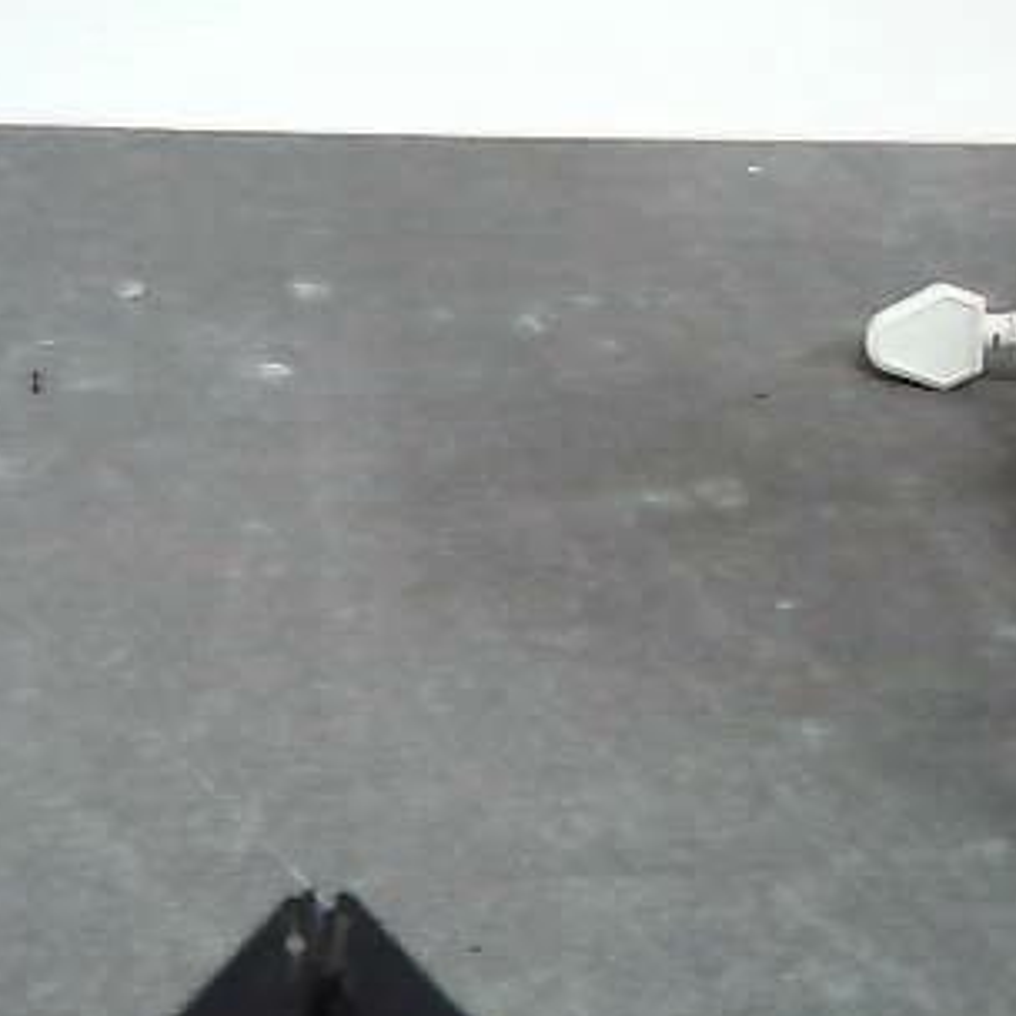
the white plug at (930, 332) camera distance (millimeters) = 504
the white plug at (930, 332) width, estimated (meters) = 0.042
